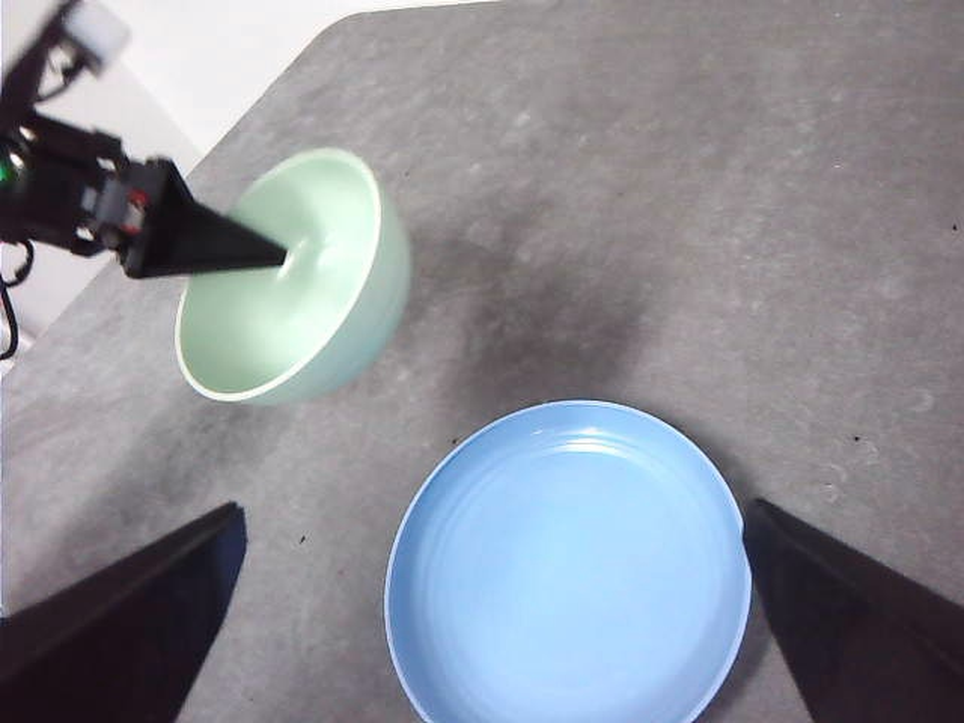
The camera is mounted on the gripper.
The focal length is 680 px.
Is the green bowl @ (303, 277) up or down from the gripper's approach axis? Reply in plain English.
For pointing at the green bowl @ (303, 277), the required vertical shift in the tool frame is down.
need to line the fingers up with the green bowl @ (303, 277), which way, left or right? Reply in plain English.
To reach the green bowl @ (303, 277), the hand has to go left.
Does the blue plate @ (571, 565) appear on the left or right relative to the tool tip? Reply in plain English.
Relative to my fingers, the blue plate @ (571, 565) is on my right.
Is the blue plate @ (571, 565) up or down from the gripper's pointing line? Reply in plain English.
To aim directly at the blue plate @ (571, 565), the end effector must shift, in its own frame, down.
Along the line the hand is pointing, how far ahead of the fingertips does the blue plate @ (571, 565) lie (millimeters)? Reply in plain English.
The forward distance from the fingertips along the approach axis to the blue plate @ (571, 565) is 207 millimeters.
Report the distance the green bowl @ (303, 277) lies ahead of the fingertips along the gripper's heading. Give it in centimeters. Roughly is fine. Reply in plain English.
The remaining forward travel before the fingers are even with the green bowl @ (303, 277) is 29 centimeters.
